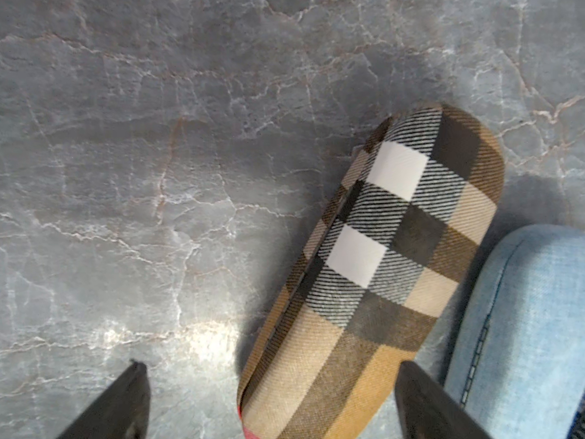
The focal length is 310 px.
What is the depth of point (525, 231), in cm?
14.5
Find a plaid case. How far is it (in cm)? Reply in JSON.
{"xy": [386, 277], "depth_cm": 11.4}
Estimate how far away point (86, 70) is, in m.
0.121
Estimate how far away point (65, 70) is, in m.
0.120
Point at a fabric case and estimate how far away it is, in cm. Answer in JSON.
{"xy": [529, 338], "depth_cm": 13.5}
